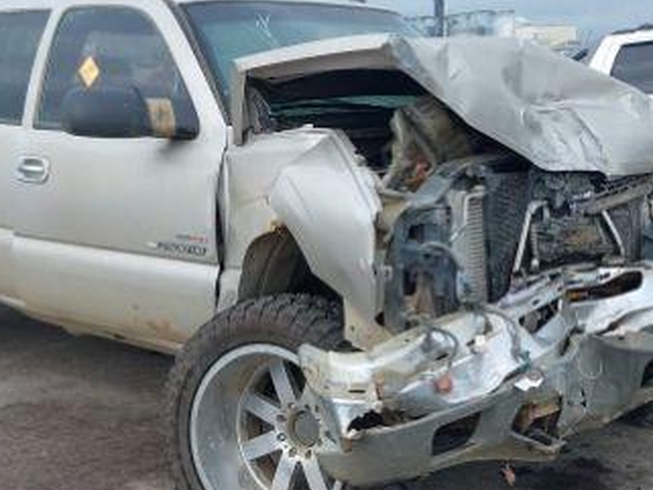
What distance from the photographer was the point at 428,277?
341 centimetres

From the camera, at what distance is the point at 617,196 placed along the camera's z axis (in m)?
4.01

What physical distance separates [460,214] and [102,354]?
3.32 meters

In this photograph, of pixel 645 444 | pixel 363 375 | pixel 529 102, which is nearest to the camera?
pixel 363 375

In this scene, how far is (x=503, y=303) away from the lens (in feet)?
11.5

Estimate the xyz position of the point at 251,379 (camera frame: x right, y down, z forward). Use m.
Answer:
(-0.26, 0.47, 3.85)

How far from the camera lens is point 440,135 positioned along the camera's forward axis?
3.71 meters

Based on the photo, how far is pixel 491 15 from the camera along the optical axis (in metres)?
11.7

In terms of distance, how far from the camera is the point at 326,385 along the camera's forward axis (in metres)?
3.27

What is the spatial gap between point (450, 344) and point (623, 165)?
3.52ft

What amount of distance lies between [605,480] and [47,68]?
2.97m

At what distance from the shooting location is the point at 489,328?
11.0 ft

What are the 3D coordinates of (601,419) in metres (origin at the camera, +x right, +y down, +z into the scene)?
(0.89, 0.57, 3.68)

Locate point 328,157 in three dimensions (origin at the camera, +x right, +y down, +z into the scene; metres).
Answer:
(0.01, -0.28, 3.55)

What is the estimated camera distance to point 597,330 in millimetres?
3509

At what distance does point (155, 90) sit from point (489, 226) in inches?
64.3

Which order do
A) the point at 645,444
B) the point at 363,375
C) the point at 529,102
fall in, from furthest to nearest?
the point at 645,444 → the point at 529,102 → the point at 363,375

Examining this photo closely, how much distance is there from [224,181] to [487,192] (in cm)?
102

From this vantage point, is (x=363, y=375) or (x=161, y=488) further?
(x=161, y=488)

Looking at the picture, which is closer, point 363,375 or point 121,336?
point 363,375

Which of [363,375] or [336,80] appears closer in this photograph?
[363,375]

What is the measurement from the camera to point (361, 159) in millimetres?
3562

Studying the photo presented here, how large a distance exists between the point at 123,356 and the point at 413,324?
3237 millimetres
